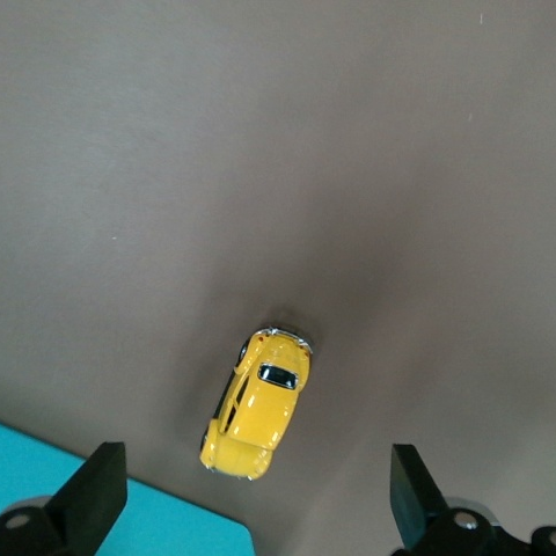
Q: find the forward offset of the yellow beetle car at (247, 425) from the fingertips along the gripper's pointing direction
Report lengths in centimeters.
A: 9.1 cm
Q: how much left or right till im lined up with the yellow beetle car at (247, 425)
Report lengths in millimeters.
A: left 13 mm
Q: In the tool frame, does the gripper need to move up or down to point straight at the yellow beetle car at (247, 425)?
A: down
